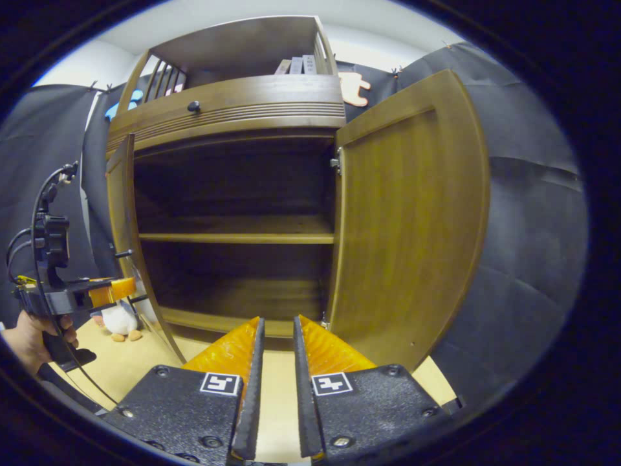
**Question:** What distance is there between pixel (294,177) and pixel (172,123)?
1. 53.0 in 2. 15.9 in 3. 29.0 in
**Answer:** 2. 15.9 in

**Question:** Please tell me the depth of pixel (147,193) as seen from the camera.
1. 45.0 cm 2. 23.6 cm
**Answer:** 1. 45.0 cm

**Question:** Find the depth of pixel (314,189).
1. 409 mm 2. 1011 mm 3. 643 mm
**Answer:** 3. 643 mm

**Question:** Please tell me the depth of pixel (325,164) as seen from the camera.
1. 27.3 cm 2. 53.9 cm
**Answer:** 2. 53.9 cm

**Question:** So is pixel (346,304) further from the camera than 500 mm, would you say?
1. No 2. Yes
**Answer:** 1. No

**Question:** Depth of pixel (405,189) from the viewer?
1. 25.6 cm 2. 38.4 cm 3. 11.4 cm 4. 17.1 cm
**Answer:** 4. 17.1 cm

